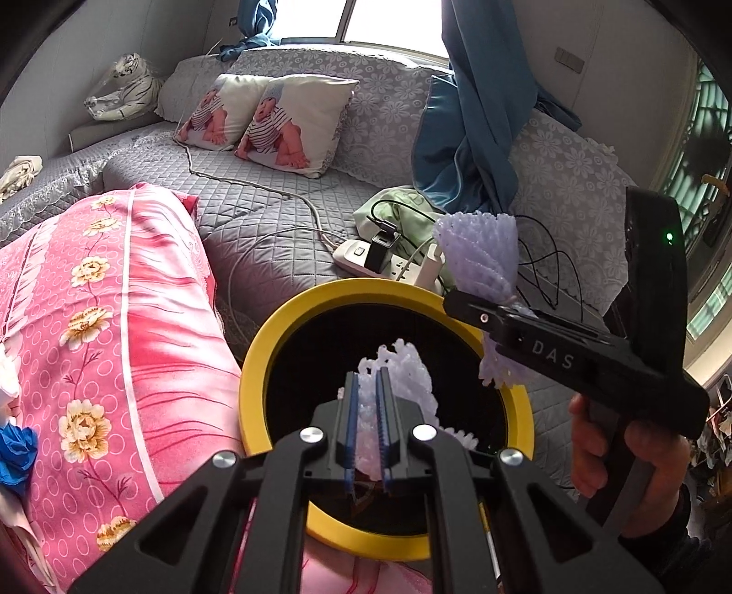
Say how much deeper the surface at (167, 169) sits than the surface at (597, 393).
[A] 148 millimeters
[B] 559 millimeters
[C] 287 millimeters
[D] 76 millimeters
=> B
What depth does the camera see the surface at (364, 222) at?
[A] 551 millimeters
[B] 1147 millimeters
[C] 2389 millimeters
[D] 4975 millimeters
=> A
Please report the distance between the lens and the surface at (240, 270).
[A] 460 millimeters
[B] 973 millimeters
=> A
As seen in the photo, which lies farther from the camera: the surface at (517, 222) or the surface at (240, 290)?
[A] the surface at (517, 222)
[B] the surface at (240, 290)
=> A
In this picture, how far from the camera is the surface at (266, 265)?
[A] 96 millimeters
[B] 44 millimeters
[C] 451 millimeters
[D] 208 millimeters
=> C
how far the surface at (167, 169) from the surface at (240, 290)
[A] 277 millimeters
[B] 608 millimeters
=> B
